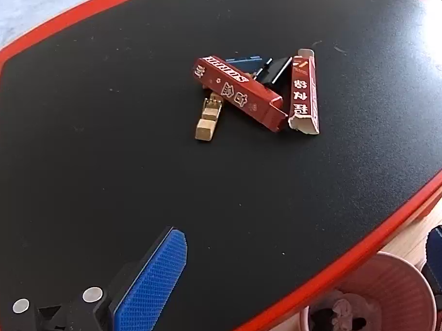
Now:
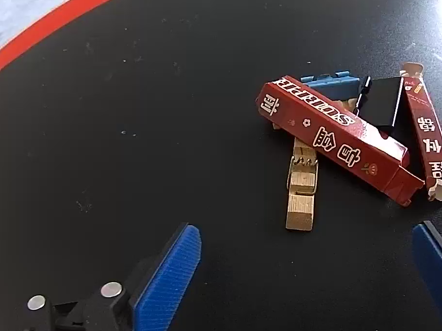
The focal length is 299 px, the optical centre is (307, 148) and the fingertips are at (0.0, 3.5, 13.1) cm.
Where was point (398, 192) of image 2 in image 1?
[269, 122]
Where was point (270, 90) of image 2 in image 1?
[201, 62]
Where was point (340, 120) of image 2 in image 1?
[238, 79]
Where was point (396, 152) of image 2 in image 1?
[271, 98]
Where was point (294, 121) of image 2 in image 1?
[211, 80]
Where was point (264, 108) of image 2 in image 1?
[196, 73]
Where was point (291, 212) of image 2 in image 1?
[198, 128]
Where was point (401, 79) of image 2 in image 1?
[290, 58]
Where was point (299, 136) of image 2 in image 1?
[214, 89]
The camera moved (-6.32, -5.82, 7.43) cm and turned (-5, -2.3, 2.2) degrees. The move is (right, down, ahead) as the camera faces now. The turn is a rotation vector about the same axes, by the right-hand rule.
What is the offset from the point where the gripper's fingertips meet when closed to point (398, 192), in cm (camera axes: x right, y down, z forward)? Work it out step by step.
Same point in image 1: (269, 122)
Lens distortion: small
Without the rotation = (269, 122) rotated by (5, 2.3, -2.2) degrees = (279, 97)
Parallax in x = 279 − 398 = -119 px
Pixels from centre = 279 − 307 = -28 px
Depth = (focal length × move right − pixels from centre × move ahead) ÷ parallax = (299 × (-6.32) − (-28) × 7.43) ÷ (-119) = (-1889.68 − (-208.04)) ÷ (-119) = -1681.64 ÷ (-119) = 14.1 cm
Right of the camera ≈ 4.5 cm
Down from the camera ≈ 2.1 cm
From the fingertips = (right, down, depth) − fingertips = (4.5, 2.1, 14.1) − (0.0, 3.5, 13.1) = (4.5, -1.4, 1.0) cm
Between the fingers? maybe
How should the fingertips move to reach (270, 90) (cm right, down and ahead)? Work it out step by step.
Same point in image 1: (201, 62)
Lens distortion: too large to triangulate
Depth by eye ≈ 15.1 cm
Right of the camera = (x − centre x) × depth ÷ focal length = (270 − 307) × 15.1 ÷ 299 = -1.9 cm
Down from the camera = (y − centre y) × depth ÷ focal length = (90 − 148) × 15.1 ÷ 299 = -2.9 cm
From the fingertips = (right, down, depth) − fingertips = (-1.9, -2.9, 15.1) − (0.0, 3.5, 13.1) = (-1.9, -6.4, 2.0) cm
Between the fingers? no
